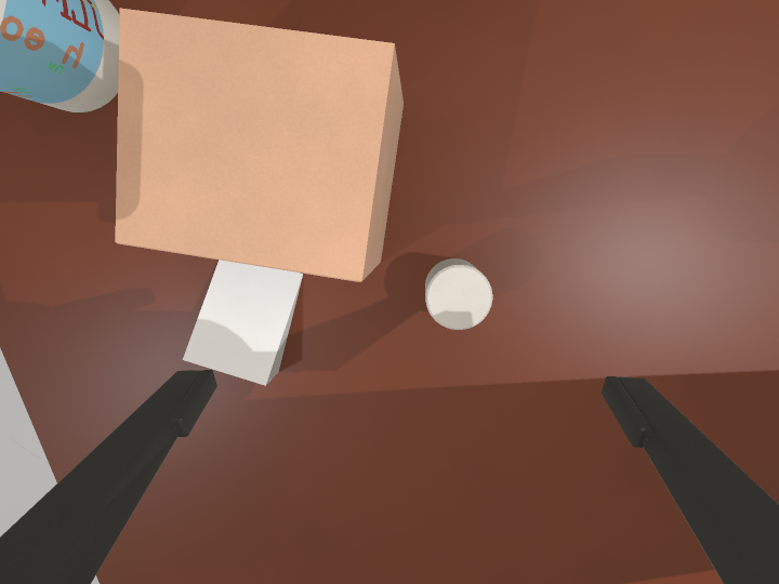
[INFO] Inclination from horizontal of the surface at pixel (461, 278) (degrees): 0 degrees
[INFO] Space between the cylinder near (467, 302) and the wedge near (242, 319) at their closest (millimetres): 57 mm
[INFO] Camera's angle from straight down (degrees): 11 degrees
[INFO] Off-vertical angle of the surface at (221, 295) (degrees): 72 degrees
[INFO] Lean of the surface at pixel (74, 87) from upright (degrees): 0 degrees
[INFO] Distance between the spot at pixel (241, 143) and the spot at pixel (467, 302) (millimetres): 97 mm
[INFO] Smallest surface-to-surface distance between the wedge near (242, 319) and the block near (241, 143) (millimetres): 5 mm
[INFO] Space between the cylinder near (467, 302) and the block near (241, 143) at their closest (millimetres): 22 mm
